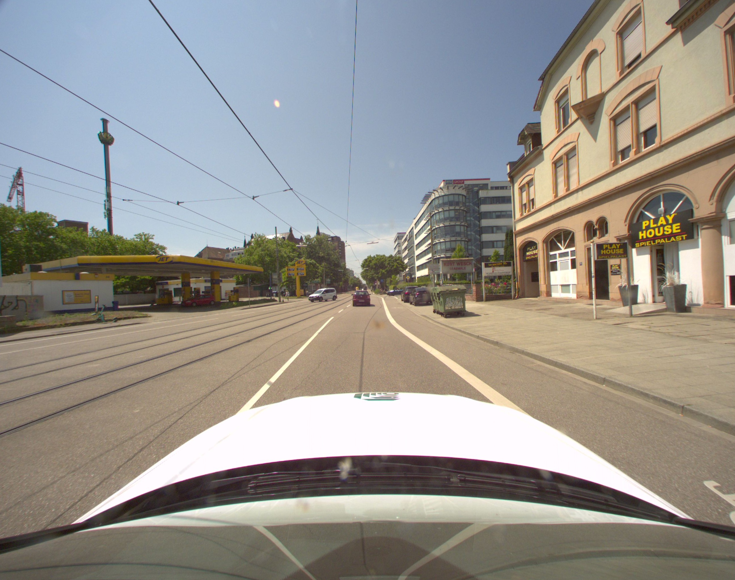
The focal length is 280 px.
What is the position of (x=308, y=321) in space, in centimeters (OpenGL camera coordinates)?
(-331, -166, -1413)

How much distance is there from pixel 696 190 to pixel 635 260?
3.13 meters

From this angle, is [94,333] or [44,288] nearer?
[94,333]

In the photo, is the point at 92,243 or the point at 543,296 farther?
the point at 92,243

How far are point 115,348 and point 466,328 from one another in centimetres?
1155

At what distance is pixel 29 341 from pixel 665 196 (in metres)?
26.1

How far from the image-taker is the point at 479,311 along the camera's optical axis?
565 inches

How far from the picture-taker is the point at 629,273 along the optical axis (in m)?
11.1

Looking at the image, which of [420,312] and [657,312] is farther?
[420,312]

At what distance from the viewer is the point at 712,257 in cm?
827

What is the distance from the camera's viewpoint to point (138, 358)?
718 centimetres

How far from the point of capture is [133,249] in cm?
6011

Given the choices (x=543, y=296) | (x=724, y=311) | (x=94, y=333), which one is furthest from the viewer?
(x=543, y=296)

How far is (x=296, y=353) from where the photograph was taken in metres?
6.73

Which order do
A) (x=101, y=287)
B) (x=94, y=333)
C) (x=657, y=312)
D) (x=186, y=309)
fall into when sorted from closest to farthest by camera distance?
(x=657, y=312)
(x=94, y=333)
(x=101, y=287)
(x=186, y=309)

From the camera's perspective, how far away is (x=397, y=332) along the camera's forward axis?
9.69 metres

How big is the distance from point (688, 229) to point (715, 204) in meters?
0.92

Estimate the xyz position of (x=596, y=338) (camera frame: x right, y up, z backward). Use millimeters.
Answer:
(5465, -1197, -6707)

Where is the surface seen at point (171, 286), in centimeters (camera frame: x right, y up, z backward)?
(-4097, 32, -5605)

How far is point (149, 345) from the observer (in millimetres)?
9162

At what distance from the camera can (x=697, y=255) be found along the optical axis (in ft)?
28.8

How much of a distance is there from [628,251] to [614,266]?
832 millimetres

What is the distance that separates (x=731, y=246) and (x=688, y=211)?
1.55 meters
